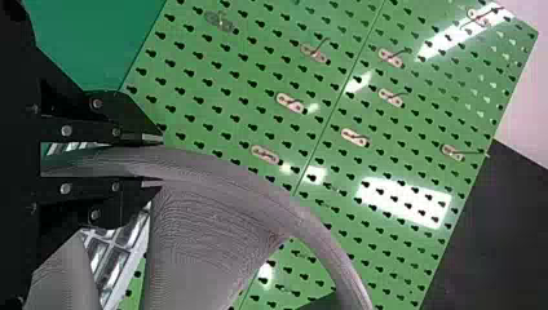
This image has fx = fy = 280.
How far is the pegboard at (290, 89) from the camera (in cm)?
67.9
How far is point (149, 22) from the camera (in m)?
0.58
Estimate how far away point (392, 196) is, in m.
0.69
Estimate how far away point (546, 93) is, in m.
1.04
